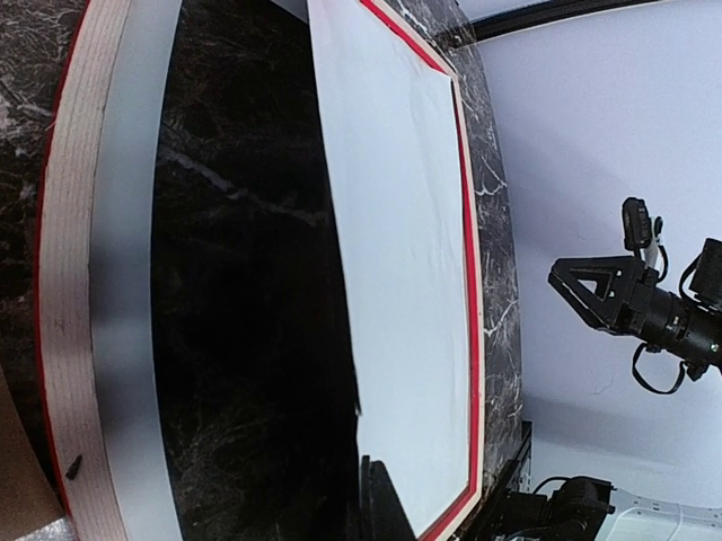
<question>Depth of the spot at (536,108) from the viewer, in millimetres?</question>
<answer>572</answer>
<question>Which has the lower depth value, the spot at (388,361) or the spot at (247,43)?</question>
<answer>spot at (247,43)</answer>
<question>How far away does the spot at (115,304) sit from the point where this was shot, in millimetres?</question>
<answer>115</answer>
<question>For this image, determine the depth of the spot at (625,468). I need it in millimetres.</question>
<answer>494</answer>
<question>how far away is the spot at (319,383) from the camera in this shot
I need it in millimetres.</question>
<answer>193</answer>
